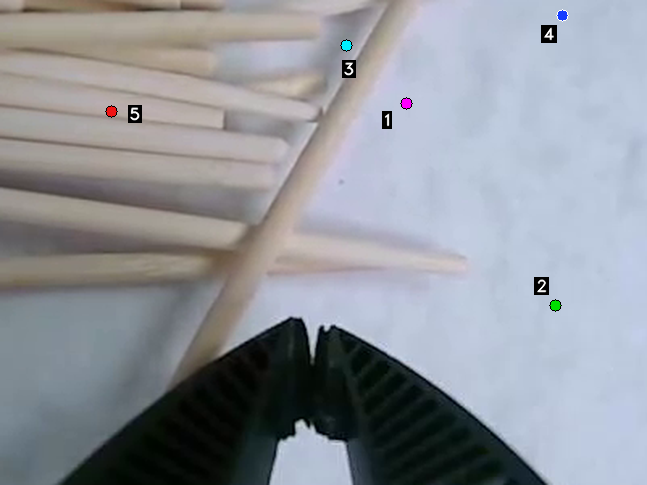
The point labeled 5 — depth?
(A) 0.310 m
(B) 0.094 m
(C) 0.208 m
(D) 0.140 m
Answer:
(D) 0.140 m
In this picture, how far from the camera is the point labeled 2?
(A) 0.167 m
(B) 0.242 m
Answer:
(A) 0.167 m
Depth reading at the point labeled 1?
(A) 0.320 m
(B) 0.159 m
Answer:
(B) 0.159 m
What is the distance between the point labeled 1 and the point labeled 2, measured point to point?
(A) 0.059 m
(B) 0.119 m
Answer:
(A) 0.059 m
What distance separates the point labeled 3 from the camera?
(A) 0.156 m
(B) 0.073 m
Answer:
(A) 0.156 m
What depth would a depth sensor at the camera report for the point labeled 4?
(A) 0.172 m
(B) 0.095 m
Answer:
(A) 0.172 m
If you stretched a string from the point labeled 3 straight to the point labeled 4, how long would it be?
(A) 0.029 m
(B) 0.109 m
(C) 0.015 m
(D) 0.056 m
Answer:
(D) 0.056 m
